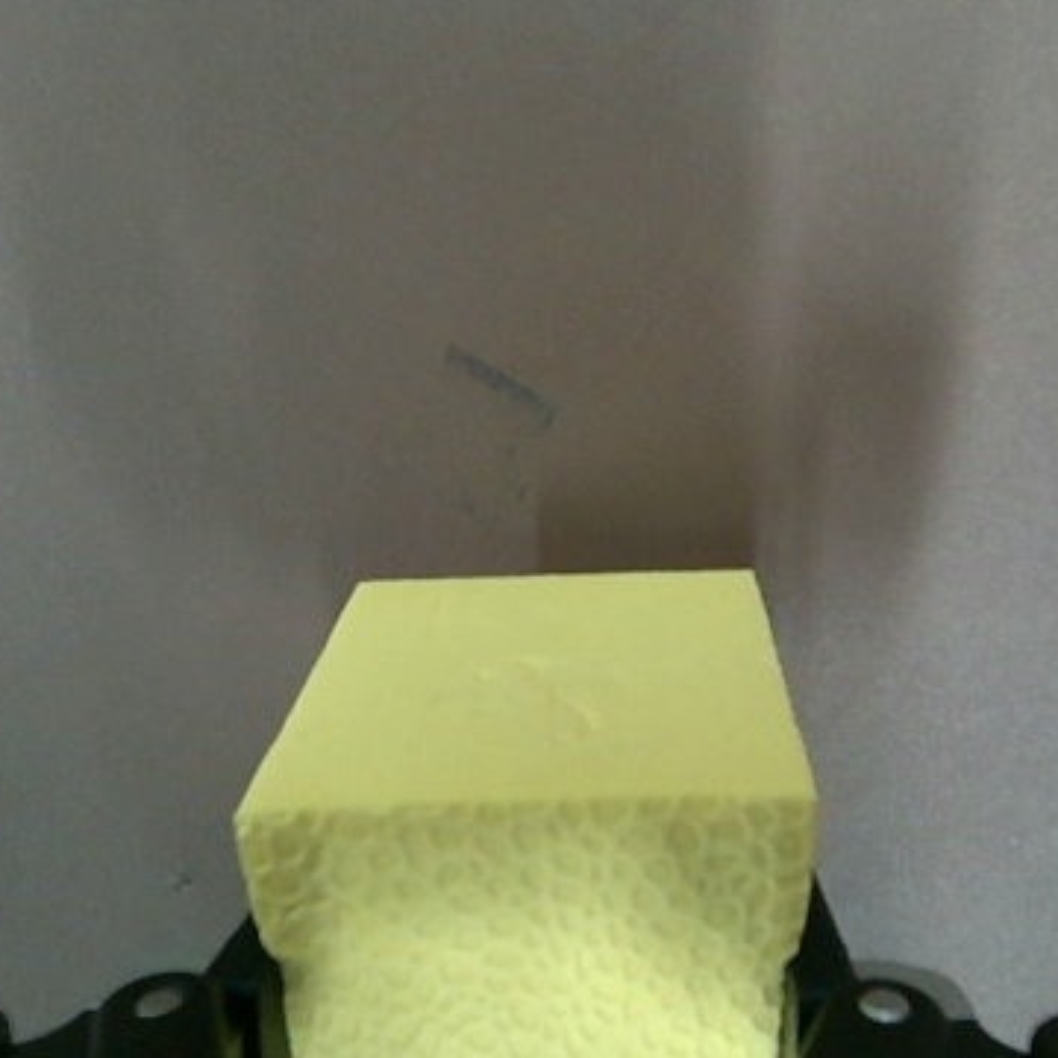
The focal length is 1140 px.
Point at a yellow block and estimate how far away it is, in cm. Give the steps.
Location: (527, 821)
Opposite edges: (250, 898), (805, 883)
Apparent size = √((805 - 250)² + (898 - 883)²) = 555 px
Actual size ≈ 5.8 cm
Distance from the camera = focal length · actual size / apparent size = 1140 · 5.8 / 555 = 11.9 cm
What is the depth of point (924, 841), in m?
0.19
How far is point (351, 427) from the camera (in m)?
0.19
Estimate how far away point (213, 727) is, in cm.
20.8
